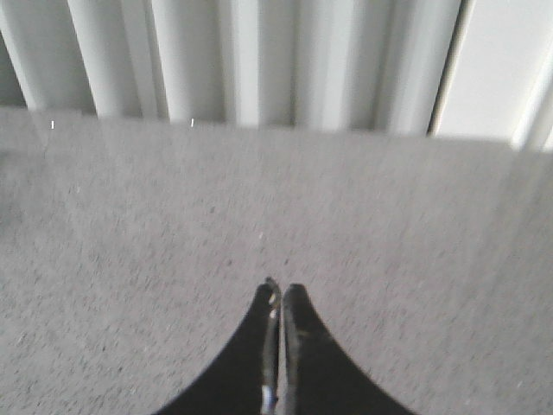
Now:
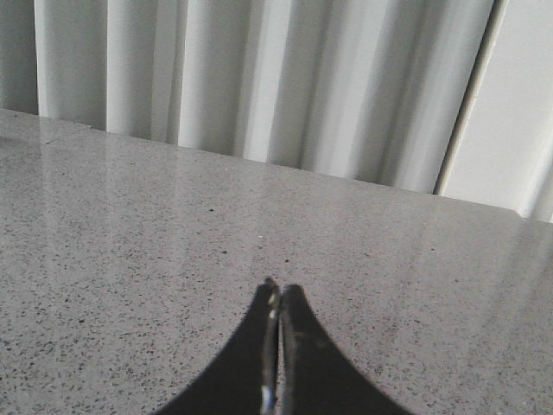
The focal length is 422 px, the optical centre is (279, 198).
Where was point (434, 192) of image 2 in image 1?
[428, 131]
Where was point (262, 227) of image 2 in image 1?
[261, 222]
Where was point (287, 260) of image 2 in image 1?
[287, 261]
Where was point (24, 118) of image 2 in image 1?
[15, 117]
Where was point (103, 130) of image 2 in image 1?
[94, 114]
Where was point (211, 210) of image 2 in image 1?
[212, 210]
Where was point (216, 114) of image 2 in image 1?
[200, 85]
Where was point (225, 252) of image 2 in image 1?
[230, 262]
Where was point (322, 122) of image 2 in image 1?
[309, 78]
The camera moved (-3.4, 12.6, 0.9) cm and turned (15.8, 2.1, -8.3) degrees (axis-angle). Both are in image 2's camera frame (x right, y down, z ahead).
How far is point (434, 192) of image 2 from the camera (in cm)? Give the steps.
In image 1: (428, 131)
Lens distortion: small
With the camera's turn undone = (428, 131) rotated by (-15.8, -2.1, 8.3) degrees = (411, 269)
Shift in y = 269 − 192 = 77 px
Pixels from centre = 269 − 198 = 71 px
Depth = (focal length × move down − pixels from centre × move ahead) ÷ shift = (422 × 12.6 − 71 × 0.9) ÷ 77 = (5317.2 − 63.9) ÷ 77 = 5253.3 ÷ 77 = 68.2 cm
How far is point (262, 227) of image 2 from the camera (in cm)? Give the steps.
In image 1: (261, 222)
Lens distortion: small
With the camera's turn undone = (261, 222) rotated by (-15.8, -2.1, 8.3) degrees = (232, 339)
Shift in y = 339 − 227 = 112 px
Pixels from centre = 339 − 198 = 141 px
Depth = (focal length × move down − pixels from centre × move ahead) ÷ shift = (422 × 12.6 − 141 × 0.9) ÷ 112 = (5317.2 − 126.9) ÷ 112 = 5190.3 ÷ 112 = 46.3 cm
